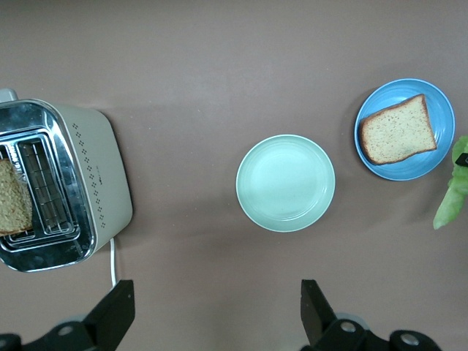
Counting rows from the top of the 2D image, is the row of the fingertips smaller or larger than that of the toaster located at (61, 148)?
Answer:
larger
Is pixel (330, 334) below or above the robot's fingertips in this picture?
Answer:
below
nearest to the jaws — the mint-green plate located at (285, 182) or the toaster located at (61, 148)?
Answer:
toaster
